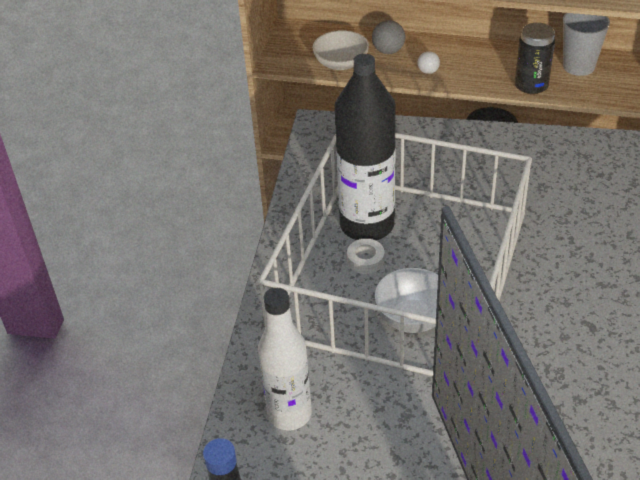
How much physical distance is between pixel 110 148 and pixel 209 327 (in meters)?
0.757

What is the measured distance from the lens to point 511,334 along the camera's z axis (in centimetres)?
87.5

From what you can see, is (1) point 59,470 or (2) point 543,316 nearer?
(2) point 543,316

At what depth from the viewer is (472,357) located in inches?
39.31

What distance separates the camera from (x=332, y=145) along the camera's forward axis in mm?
1560

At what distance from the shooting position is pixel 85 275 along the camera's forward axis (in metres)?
2.496

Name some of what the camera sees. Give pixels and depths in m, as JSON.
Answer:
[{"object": "bottle", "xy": [365, 153], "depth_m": 1.446}]

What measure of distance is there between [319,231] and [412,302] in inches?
8.10

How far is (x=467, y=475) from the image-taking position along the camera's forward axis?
112.1 centimetres

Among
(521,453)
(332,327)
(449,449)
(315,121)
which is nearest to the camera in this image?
(521,453)

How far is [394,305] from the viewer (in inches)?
57.74

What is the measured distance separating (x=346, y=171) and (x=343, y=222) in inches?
4.49

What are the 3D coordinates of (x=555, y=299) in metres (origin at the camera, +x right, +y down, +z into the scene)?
(0.345, 0.087, 1.469)

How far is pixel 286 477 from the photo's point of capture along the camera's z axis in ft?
4.189

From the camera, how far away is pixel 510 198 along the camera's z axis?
1.628 metres

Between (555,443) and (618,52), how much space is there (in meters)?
1.344

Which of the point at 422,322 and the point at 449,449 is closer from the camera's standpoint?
the point at 449,449

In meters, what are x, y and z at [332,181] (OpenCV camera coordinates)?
(0.020, -0.094, 1.616)
